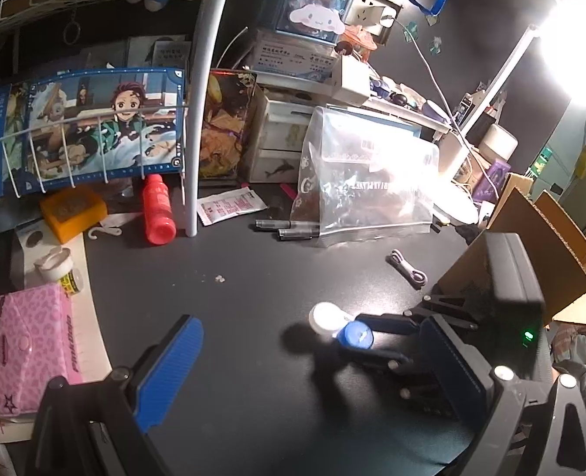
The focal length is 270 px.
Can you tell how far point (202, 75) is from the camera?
16.3 cm
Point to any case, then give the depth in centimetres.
(342, 324), 22.7 cm
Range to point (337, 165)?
30.1 cm
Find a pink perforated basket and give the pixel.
Not in this picture
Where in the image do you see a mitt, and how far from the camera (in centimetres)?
Not found
